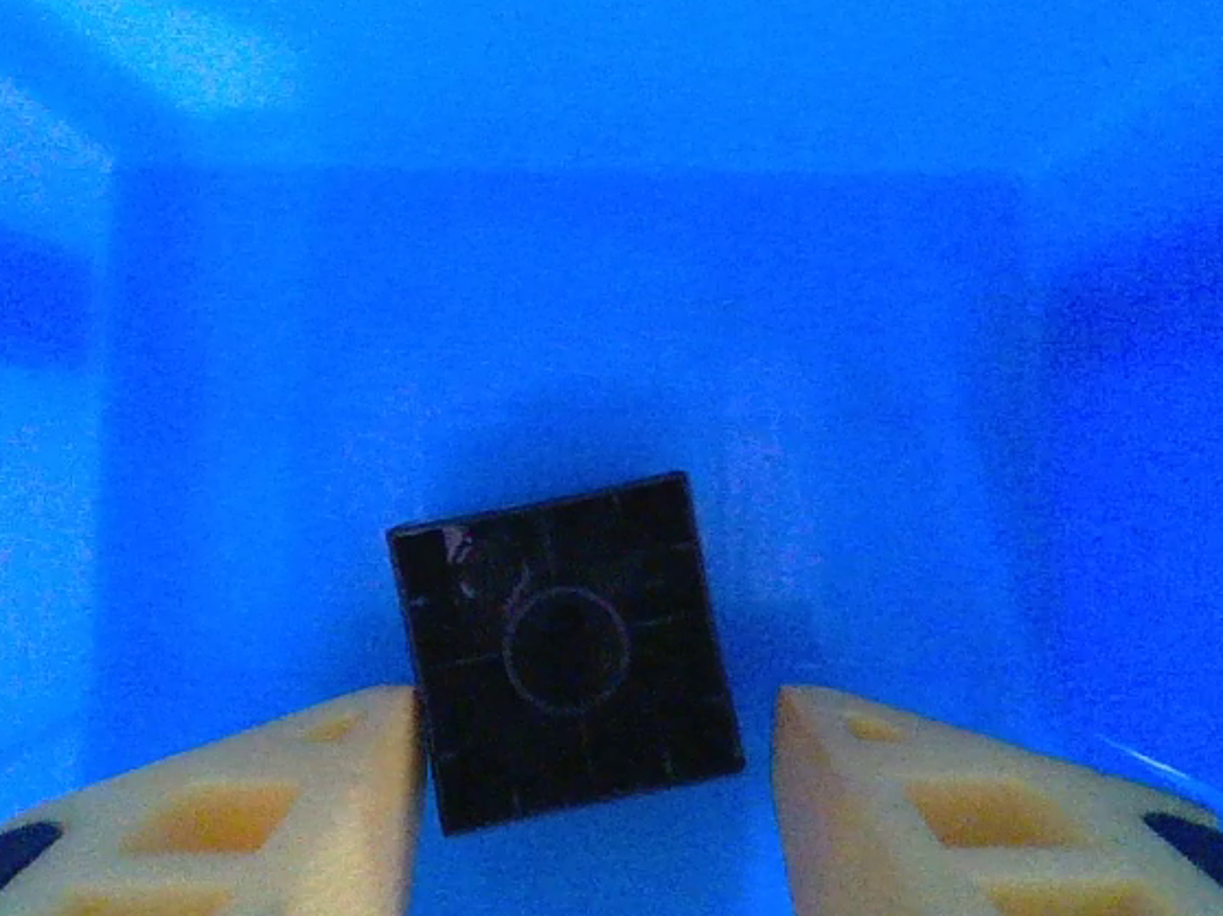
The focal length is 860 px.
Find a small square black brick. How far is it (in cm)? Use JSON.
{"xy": [566, 649], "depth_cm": 9.1}
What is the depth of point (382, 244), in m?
0.113
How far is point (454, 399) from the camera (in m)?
0.114
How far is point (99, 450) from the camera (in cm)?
10.9
